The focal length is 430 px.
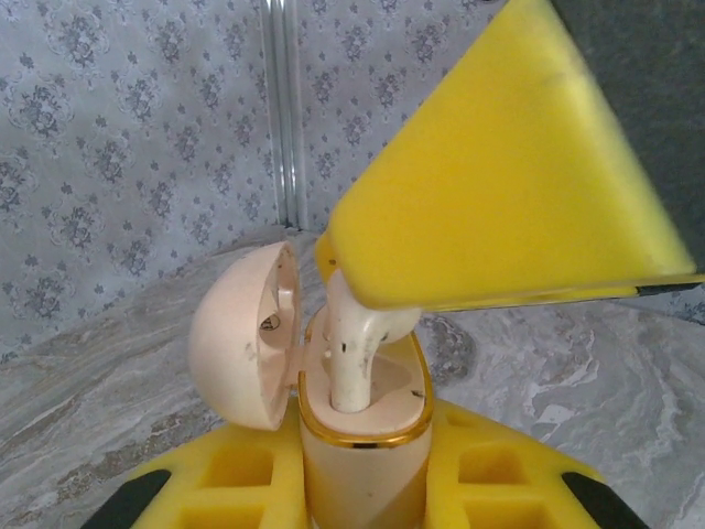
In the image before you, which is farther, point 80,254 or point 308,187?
point 308,187

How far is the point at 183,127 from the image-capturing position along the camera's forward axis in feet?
1.966

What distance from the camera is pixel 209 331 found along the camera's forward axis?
6.0 cm

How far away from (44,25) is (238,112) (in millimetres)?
279

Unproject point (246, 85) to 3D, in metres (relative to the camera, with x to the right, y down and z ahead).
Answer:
(-0.177, -0.286, 0.684)

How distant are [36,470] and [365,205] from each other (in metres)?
0.400

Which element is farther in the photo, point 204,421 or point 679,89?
point 204,421

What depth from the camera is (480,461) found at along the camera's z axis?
0.221ft

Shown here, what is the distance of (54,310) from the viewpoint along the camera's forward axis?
0.497 meters

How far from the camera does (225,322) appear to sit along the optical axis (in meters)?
0.060

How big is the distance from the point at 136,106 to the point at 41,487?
424 mm

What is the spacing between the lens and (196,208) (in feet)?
2.126

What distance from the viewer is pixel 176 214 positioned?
62.0 cm

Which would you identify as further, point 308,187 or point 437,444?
point 308,187

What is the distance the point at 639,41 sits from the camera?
3.9cm

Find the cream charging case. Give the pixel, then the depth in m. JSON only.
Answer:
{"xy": [358, 459], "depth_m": 0.060}

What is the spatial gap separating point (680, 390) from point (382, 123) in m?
0.516

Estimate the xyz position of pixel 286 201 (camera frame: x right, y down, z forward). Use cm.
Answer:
(-13.3, -12.0, 81.4)

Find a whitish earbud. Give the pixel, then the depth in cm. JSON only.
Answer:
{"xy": [356, 364], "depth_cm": 6.2}
